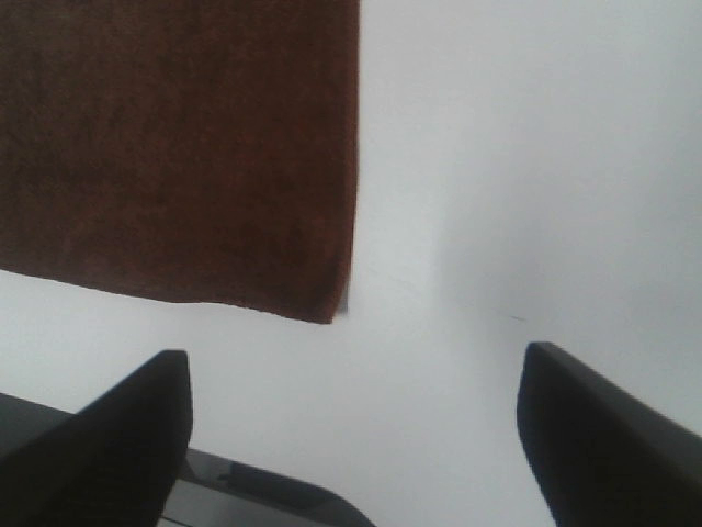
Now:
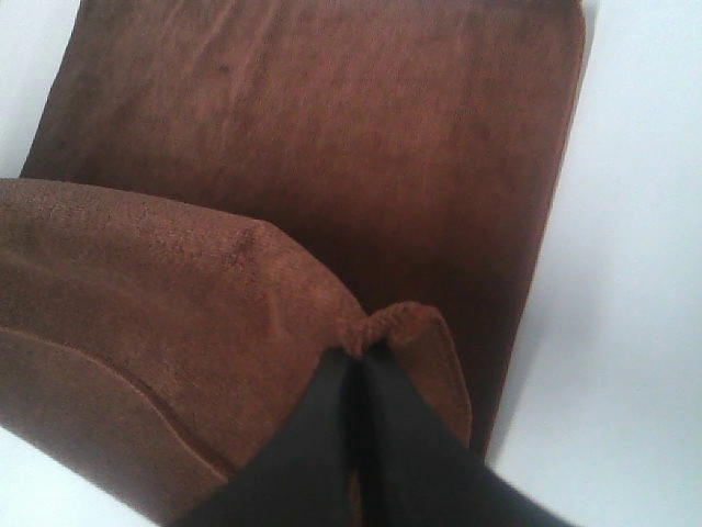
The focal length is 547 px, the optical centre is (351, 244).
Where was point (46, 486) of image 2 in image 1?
out of view
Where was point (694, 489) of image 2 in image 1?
out of view
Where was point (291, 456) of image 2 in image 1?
on the gripper
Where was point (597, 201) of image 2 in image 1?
out of view
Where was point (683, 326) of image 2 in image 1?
out of view
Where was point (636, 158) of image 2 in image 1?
out of view
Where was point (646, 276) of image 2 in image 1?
out of view
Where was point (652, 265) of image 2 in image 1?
out of view
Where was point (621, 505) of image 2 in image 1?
out of view
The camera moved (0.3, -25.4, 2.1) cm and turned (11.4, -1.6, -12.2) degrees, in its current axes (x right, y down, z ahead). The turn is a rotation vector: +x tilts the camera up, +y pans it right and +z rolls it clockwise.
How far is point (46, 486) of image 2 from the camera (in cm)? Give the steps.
Same point in image 1: out of view, so can't triangulate
Depth by eye ≈ 31.8 cm
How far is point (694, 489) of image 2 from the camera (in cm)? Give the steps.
Same point in image 1: out of view, so can't triangulate
Depth by eye ≈ 20.2 cm
